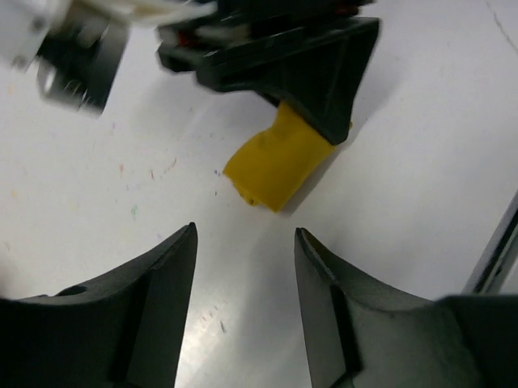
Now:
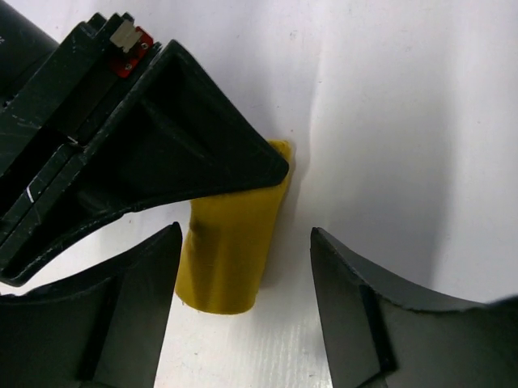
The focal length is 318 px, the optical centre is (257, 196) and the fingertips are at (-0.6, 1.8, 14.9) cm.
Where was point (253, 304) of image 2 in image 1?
[278, 209]
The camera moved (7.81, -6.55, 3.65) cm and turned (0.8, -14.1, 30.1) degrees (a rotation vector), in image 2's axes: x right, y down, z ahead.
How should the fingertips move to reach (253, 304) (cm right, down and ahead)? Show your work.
Same point in image 1: (278, 209)
Lens distortion: small
With the camera's turn undone = (278, 209) rotated by (-0.8, 14.1, -30.1) degrees = (361, 180)
Disparity in y = 180 − 304 = -124 px
Pixels from centre = 180 − 196 = -16 px
Depth = (focal length × move down − pixels from centre × move ahead) ÷ disparity = (318 × (-6.55) − (-16) × 3.65) ÷ (-124) = (-2082.9 − (-58.4)) ÷ (-124) = -2024.5 ÷ (-124) = 16.3 cm
Right of the camera = (x − centre x) × depth ÷ focal length = (253 − 257) × 16.3 ÷ 318 = -0.2 cm
Down from the camera = (y − centre y) × depth ÷ focal length = (304 − 196) × 16.3 ÷ 318 = 5.5 cm
Offset = (right, down, depth) − fingertips = (-0.2, 5.5, 16.3) − (-0.6, 1.8, 14.9) = (0.4, 3.7, 1.4) cm
Between the fingers? no
